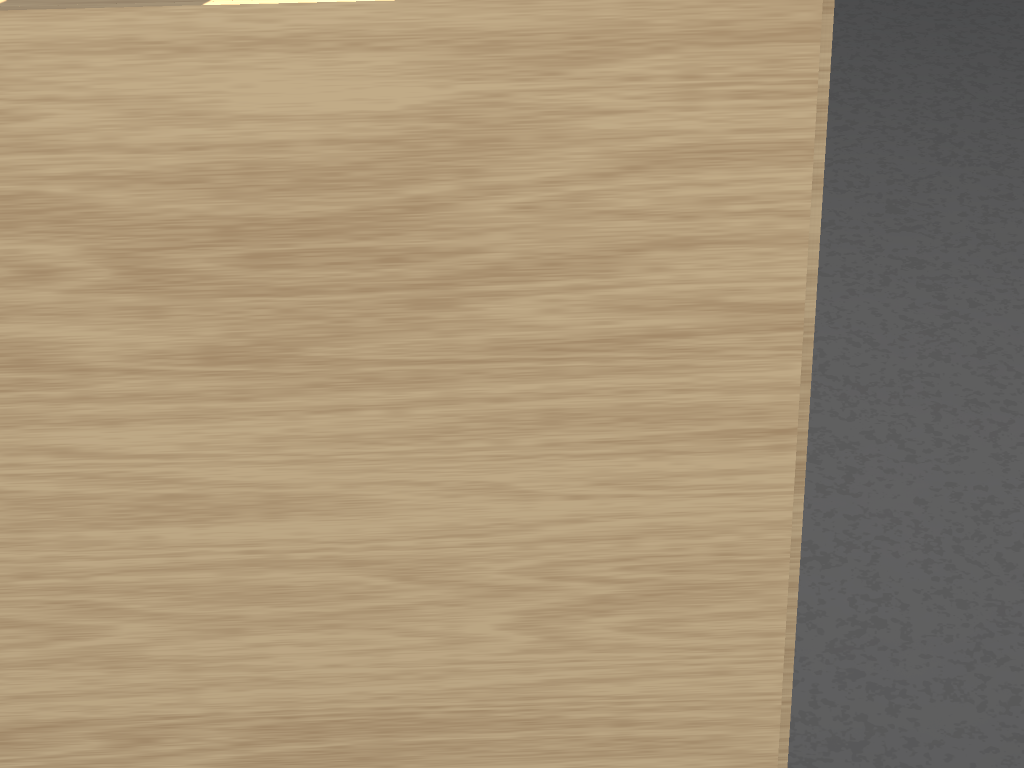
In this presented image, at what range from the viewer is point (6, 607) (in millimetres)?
1192

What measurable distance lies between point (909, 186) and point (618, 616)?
113.1 cm

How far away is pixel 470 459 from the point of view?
116.1 cm

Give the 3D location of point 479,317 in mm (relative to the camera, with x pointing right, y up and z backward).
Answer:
(-15, 30, -1122)

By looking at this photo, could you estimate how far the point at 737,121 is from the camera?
1.08m

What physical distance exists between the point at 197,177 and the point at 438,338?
5.20 inches

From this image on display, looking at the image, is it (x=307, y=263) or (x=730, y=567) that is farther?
(x=730, y=567)

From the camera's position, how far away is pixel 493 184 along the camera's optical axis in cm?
108.8

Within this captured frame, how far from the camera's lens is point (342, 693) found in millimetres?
1228

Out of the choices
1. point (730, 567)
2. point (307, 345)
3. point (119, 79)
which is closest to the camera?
point (119, 79)

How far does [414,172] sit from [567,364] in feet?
0.39

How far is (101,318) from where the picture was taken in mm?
1113

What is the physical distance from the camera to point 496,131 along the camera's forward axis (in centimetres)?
107.5

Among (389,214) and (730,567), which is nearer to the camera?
(389,214)

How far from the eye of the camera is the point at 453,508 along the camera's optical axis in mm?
1174

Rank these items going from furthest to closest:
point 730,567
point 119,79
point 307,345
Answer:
point 730,567 → point 307,345 → point 119,79

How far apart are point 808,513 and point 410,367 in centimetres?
73.4

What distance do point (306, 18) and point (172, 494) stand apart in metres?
0.25

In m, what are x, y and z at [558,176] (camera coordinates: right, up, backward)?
(0.020, 0.090, -1.087)

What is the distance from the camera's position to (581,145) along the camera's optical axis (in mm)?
1080

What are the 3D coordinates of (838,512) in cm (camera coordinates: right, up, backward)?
(23.7, -9.3, -181.4)

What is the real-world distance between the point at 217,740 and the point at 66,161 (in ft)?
1.06
